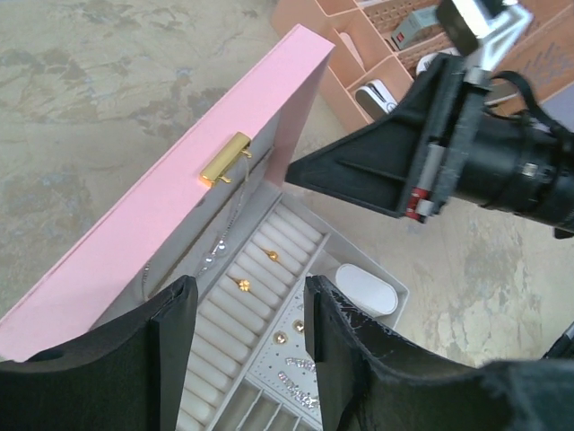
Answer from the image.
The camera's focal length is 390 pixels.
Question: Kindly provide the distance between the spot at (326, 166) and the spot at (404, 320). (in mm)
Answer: Around 302 mm

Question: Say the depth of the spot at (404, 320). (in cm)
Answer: Around 48.1 cm

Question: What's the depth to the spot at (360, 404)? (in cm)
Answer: Around 6.8 cm

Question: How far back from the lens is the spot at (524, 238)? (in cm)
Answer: Around 62.1 cm

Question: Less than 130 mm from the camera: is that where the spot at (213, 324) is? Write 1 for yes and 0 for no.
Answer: 0

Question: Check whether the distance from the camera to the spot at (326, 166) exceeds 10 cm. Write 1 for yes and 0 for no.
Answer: 1

